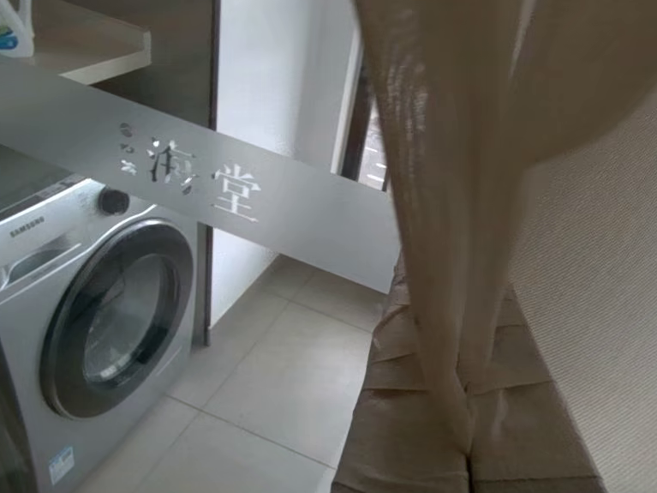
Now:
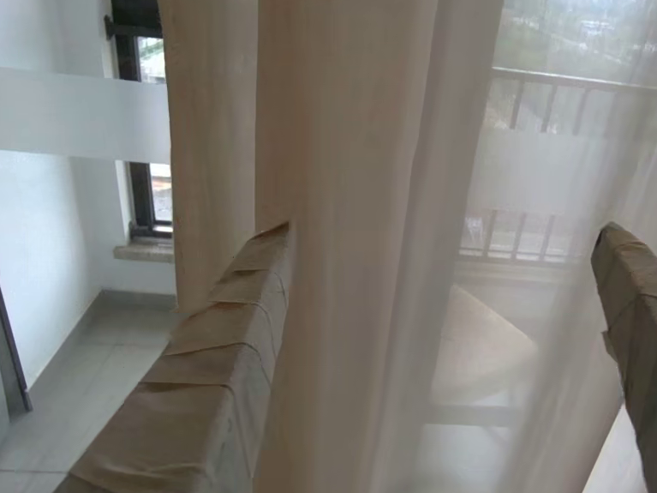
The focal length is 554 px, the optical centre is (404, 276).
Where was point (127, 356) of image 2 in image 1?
[300, 316]
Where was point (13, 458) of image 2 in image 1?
[185, 390]
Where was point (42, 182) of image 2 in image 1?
[270, 136]
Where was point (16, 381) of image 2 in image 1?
[203, 319]
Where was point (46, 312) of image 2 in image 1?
[241, 259]
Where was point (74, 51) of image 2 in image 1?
[332, 12]
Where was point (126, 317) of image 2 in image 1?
[306, 276]
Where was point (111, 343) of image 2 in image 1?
[288, 299]
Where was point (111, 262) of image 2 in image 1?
hidden
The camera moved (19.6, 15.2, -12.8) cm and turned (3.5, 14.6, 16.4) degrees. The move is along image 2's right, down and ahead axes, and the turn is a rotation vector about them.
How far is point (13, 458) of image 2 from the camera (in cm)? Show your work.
Match in image 1: (185, 390)
Lens distortion: small
With the camera's turn undone = (185, 390) rotated by (-3.5, -14.6, -16.4) degrees = (51, 534)
Disparity in y = 534 - 458 = 76 px
Pixels from centre = 534 - 276 = 258 px
Depth = (focal length * move down - pixels from centre * move ahead) / disparity = (554 * 15.2 - 258 * (-12.8)) / 76 = (8420.8 - (-3302.4)) / 76 = 11723.2 / 76 = 154.3 cm
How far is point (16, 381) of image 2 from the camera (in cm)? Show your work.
Match in image 1: (203, 319)
Lens distortion: small
With the camera's turn undone = (203, 319) rotated by (-3.5, -14.6, -16.4) degrees = (52, 447)
Disparity in y = 447 - 381 = 66 px
Pixels from centre = 447 - 276 = 171 px
Depth = (focal length * move down - pixels from centre * move ahead) / disparity = (554 * 15.2 - 171 * (-12.8)) / 66 = (8420.8 - (-2188.8)) / 66 = 10609.6 / 66 = 160.8 cm
